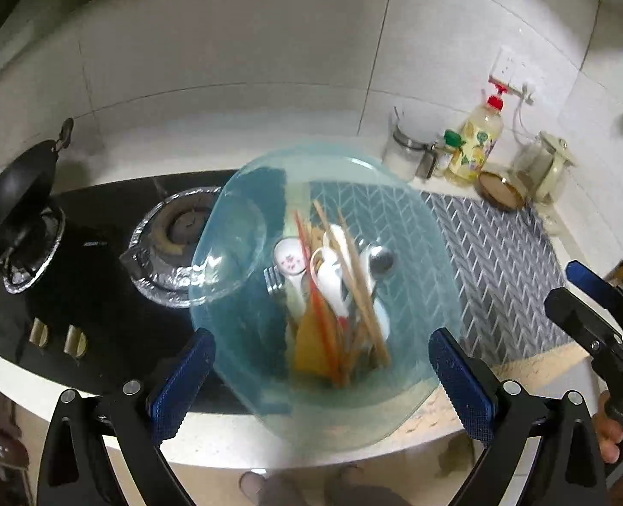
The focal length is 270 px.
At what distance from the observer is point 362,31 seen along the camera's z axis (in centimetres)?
34.6

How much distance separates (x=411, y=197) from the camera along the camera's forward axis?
326 mm

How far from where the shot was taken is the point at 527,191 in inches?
19.28

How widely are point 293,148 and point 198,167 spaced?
260 millimetres

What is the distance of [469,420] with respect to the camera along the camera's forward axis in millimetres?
64

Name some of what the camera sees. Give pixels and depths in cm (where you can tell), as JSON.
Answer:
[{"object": "grey herringbone mat", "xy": [503, 266], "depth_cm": 41.1}, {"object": "fork", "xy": [273, 281], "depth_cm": 33.7}, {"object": "metal spoon", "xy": [381, 259], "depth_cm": 33.9}, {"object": "translucent blue basin", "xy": [245, 206]}, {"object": "clear glass bowl", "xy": [230, 244]}, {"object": "black gas stove", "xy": [86, 309]}]

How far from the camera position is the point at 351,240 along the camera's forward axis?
1.183ft

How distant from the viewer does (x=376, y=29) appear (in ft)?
1.120

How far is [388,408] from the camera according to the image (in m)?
0.166

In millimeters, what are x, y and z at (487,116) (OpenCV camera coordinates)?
(367, -288, 409)

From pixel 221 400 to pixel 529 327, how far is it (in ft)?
1.631

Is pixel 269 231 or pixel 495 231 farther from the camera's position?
pixel 495 231

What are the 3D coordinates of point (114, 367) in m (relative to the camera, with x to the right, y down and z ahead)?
(-0.263, 0.150, 0.253)

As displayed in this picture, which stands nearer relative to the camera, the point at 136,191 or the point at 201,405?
the point at 201,405

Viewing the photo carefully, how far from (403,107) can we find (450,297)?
0.435 meters

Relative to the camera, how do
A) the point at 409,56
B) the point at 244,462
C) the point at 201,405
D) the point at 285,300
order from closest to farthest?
the point at 244,462
the point at 201,405
the point at 285,300
the point at 409,56

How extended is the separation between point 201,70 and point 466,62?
0.537 meters

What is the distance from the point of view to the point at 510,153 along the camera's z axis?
55.9cm
